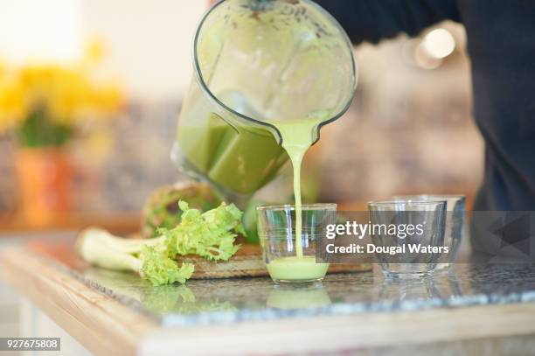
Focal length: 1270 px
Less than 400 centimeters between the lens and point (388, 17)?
yes

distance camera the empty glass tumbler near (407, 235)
~134.4 centimeters

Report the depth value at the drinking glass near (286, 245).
~136.9 centimeters

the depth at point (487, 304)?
~121.0 centimeters

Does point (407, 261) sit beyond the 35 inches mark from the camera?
yes

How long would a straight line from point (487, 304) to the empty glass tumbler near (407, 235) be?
~15.8 centimeters

